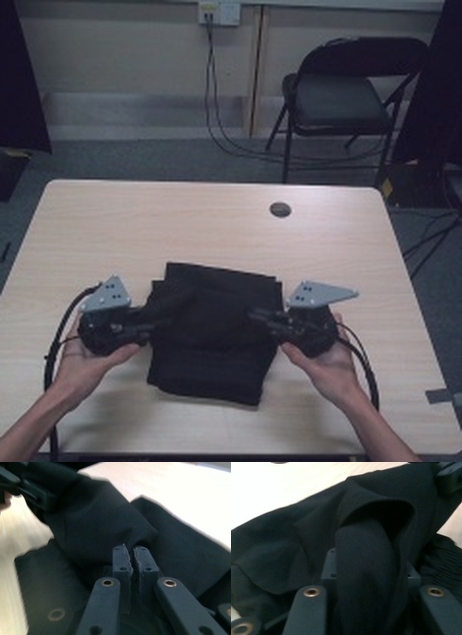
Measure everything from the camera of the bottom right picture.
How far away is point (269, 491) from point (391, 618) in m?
0.34

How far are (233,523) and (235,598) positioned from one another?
0.14 meters

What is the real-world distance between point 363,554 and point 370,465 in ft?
1.49

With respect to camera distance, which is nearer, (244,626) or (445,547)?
(244,626)

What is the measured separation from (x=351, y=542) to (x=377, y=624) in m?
0.03

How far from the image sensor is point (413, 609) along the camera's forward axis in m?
0.08

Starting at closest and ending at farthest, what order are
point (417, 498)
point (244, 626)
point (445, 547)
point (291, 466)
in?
1. point (244, 626)
2. point (417, 498)
3. point (445, 547)
4. point (291, 466)

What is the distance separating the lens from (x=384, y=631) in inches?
2.69

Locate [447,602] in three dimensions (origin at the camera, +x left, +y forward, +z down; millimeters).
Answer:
(-35, 65, 18)

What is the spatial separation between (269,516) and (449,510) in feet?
0.66

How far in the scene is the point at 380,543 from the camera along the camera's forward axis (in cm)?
8.1

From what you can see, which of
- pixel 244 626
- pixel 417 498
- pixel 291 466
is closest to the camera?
pixel 244 626

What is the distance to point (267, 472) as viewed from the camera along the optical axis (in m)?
0.39

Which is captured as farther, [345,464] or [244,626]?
[345,464]

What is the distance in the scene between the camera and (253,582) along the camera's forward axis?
179 millimetres

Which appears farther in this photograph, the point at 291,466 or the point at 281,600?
the point at 291,466

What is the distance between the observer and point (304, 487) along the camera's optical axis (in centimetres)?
36.2

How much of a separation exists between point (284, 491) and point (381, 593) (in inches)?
12.80

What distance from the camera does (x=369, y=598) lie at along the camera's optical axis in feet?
0.23

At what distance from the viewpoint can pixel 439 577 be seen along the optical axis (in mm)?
241

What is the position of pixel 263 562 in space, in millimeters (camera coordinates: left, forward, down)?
(85, 193, 14)

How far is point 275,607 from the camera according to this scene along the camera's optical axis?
0.574 ft

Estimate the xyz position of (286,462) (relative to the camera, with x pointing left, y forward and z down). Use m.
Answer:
(0.136, 0.430, -0.195)
